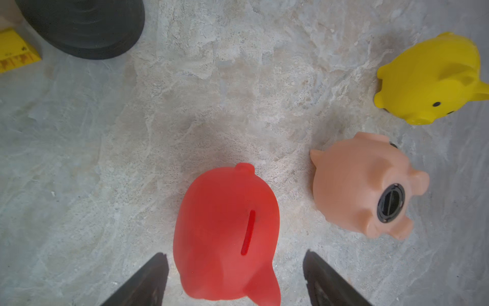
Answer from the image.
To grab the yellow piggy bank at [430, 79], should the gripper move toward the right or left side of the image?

right

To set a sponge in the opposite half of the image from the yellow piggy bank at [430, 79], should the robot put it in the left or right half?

left

